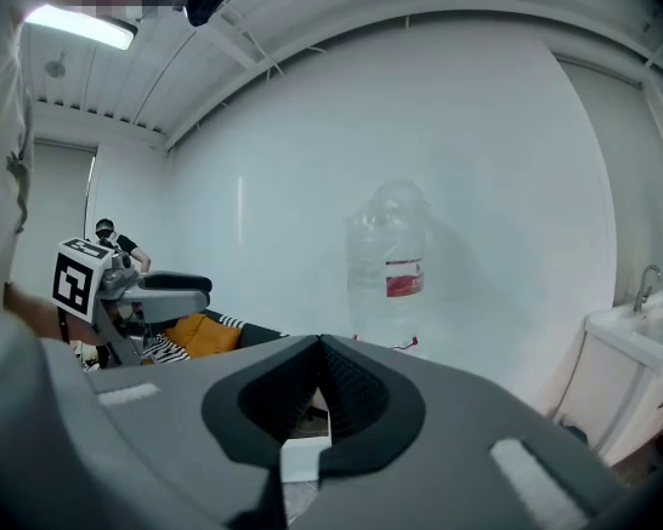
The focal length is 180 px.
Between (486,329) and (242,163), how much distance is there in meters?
1.83

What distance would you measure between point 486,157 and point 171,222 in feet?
9.46

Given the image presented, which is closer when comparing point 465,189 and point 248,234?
point 465,189

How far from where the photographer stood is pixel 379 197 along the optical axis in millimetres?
498

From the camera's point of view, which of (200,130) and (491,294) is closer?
(491,294)

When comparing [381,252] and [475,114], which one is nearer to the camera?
[381,252]

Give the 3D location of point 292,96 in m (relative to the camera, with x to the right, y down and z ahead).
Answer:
(-0.270, -1.183, 0.976)

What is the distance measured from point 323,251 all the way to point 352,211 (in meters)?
0.26

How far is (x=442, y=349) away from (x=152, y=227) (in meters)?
2.91

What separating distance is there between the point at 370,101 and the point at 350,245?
0.89 m

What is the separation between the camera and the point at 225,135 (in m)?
1.27

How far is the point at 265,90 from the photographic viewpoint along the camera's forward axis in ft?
3.49

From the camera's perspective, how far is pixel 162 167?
1.63 m

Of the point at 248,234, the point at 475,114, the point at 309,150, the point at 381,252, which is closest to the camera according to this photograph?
the point at 381,252

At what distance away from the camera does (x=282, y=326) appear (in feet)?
3.82

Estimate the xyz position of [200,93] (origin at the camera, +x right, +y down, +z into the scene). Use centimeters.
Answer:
(-127.9, -165.7, 111.5)

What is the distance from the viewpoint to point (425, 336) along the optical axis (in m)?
0.81

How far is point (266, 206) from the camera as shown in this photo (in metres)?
1.13

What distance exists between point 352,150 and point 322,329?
3.301 ft

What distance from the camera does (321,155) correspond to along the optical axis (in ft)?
3.10

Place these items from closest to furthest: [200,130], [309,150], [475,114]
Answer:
1. [475,114]
2. [309,150]
3. [200,130]

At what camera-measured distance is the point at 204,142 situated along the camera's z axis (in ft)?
4.62

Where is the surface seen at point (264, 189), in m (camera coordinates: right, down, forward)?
(-0.452, -0.502, 1.126)
